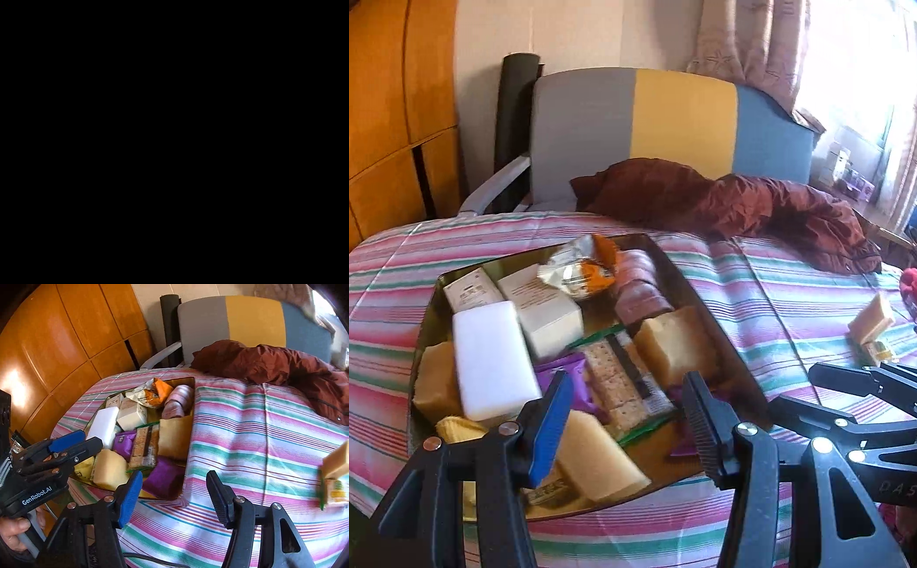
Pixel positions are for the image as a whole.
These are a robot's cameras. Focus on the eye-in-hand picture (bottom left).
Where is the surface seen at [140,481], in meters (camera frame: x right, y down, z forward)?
(-0.029, 0.038, 0.110)

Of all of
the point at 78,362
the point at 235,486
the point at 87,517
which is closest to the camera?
the point at 87,517

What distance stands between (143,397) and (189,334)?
846 mm

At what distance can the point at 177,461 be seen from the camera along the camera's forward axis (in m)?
0.200

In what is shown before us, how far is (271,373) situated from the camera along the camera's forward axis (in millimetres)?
252

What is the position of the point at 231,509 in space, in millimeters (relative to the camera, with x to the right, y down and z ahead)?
(35, 44, 68)

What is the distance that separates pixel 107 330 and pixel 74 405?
0.702m

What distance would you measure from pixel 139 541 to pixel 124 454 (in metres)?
0.156

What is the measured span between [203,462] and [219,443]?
47 millimetres

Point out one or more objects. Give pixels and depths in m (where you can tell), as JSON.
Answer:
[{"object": "loose tan block", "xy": [336, 461]}, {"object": "striped bedspread", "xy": [251, 424], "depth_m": 0.233}, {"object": "small printed packet", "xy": [334, 491]}, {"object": "rust-coloured jacket", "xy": [273, 363], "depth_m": 0.232}]

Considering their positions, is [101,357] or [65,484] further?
[101,357]

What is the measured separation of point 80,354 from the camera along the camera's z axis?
0.649 metres

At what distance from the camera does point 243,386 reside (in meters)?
0.319

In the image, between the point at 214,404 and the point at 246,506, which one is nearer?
the point at 246,506

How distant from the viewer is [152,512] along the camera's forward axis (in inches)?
7.14

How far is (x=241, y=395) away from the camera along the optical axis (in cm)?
30.0

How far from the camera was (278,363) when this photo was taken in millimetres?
227

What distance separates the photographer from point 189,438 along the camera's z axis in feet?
0.667
